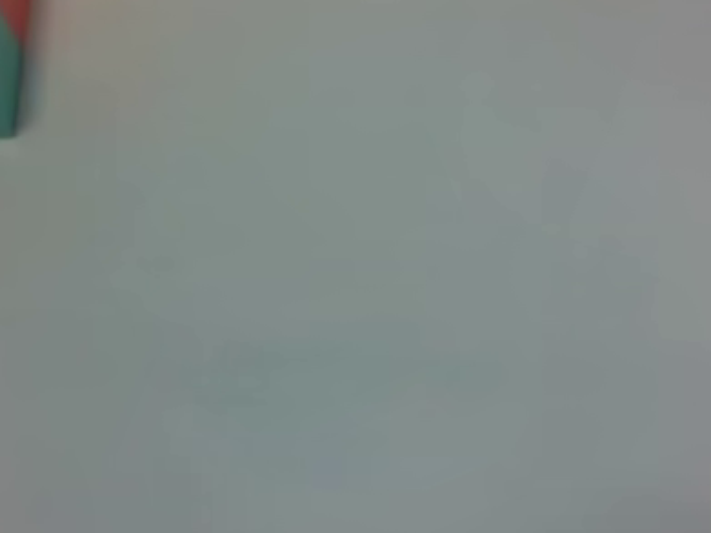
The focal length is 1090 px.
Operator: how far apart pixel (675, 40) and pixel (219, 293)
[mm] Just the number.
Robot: 188
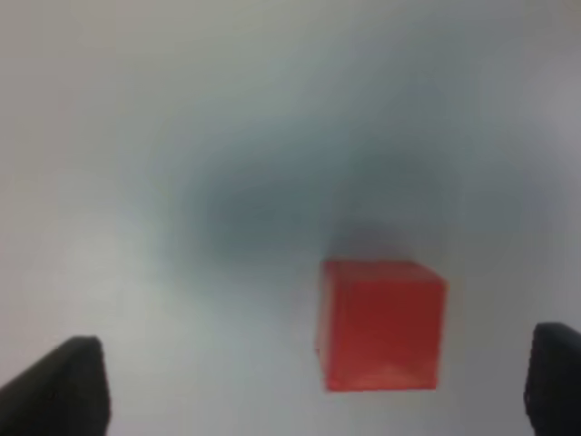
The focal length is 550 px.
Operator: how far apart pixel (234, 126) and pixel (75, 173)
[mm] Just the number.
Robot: 66
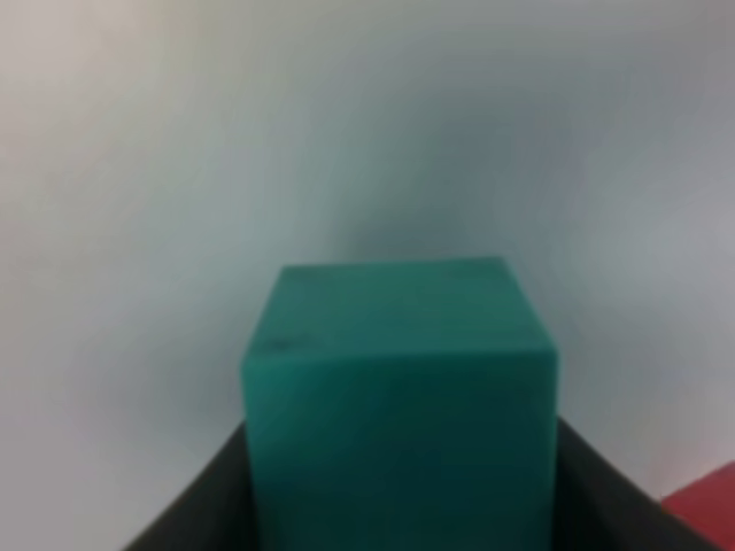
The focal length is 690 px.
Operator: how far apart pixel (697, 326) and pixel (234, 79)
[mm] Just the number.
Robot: 161
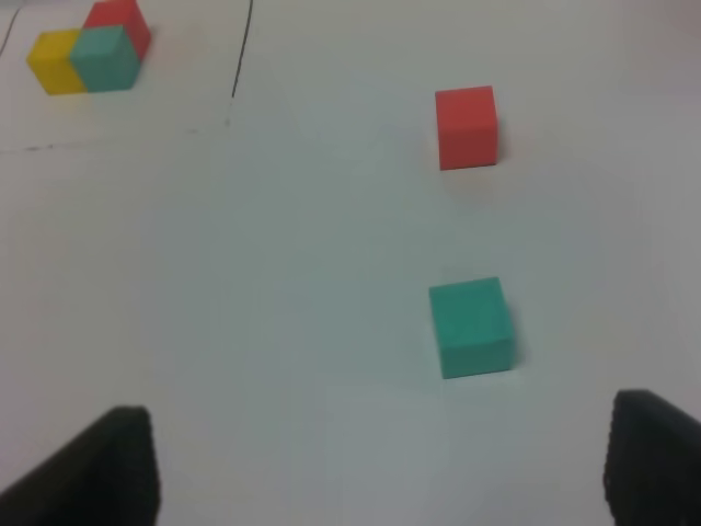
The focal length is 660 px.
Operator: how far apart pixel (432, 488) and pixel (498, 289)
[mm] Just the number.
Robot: 115
